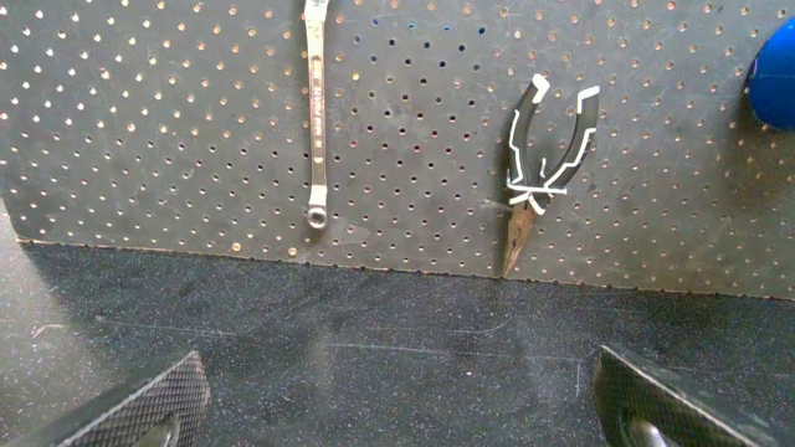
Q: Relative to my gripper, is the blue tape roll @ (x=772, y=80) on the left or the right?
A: right
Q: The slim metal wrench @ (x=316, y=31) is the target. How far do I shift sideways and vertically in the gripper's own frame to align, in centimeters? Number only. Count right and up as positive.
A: -6.4, 7.0
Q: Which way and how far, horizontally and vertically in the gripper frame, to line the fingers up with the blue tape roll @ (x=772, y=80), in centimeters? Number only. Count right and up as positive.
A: 26.0, 3.9
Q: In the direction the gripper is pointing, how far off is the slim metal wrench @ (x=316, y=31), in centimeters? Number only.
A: 22.8
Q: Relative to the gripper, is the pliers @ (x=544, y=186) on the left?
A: No
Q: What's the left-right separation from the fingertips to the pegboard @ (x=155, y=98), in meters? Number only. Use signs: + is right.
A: -0.202
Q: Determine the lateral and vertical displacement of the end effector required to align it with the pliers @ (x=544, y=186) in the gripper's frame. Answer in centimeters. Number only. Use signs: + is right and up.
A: 10.3, -3.6
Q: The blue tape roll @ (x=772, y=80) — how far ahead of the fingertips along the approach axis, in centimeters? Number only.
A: 25.2
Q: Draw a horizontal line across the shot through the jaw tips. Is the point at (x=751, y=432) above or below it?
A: Below
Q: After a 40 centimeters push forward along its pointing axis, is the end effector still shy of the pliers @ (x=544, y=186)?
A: No
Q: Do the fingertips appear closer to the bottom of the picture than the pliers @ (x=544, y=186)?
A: Yes
